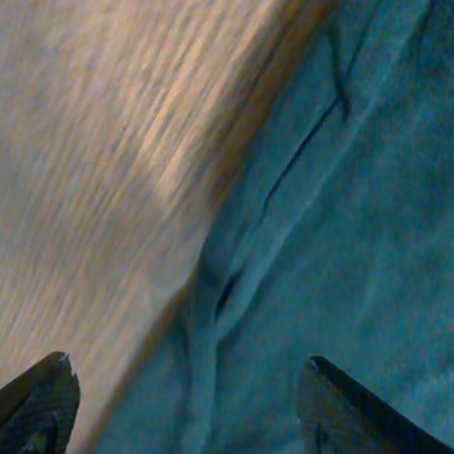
the dark fabric at (396, 254) left/right of gripper: Right
range to the dark fabric at (396, 254): 12 centimetres
Wrist camera up/down from the tool axis toward the dark fabric at (396, 254): Up
